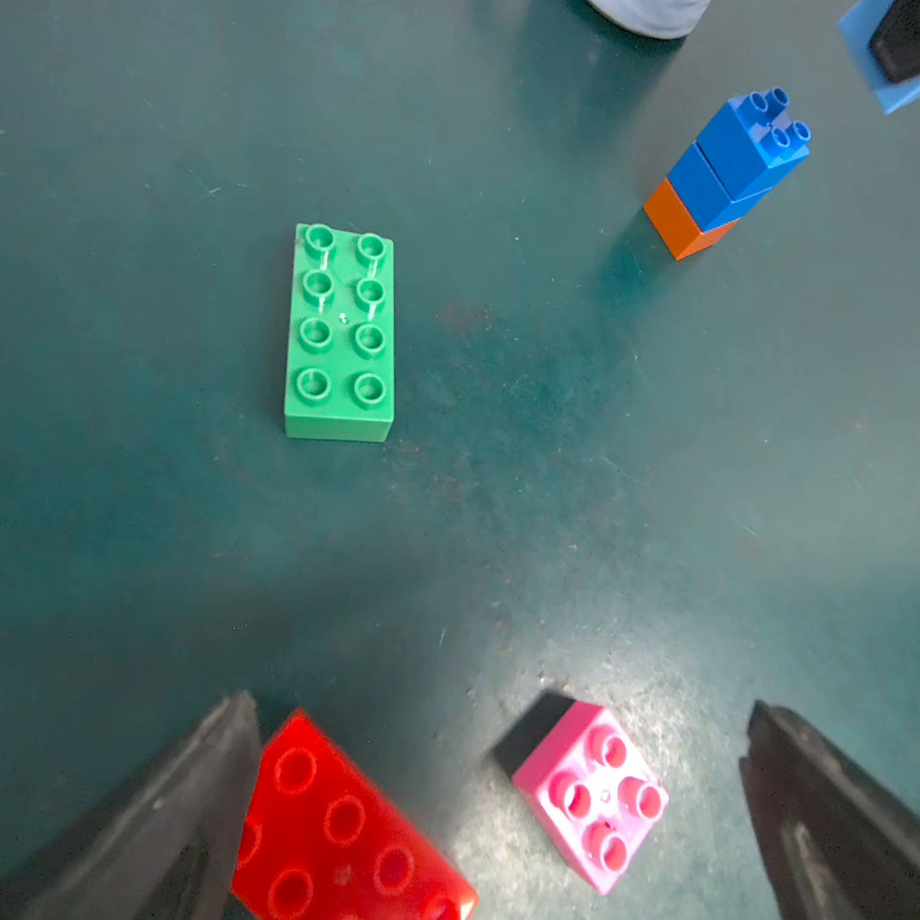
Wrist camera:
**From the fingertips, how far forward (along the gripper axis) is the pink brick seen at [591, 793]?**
22 millimeters.

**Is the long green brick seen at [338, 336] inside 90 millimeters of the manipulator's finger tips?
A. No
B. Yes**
A.

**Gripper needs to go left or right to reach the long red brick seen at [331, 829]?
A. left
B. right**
A.

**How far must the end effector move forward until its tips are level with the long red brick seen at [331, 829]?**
6 millimeters.

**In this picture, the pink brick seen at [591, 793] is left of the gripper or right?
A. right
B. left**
A.

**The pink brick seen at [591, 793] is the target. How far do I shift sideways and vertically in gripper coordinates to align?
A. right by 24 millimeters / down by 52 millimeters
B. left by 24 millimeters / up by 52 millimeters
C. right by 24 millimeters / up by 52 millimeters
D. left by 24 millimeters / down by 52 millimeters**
A.

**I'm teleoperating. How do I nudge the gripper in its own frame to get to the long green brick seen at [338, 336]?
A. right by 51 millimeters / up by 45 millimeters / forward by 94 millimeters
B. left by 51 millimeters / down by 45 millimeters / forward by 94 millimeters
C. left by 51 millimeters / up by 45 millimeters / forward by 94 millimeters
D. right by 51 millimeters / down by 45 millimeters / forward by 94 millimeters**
C.

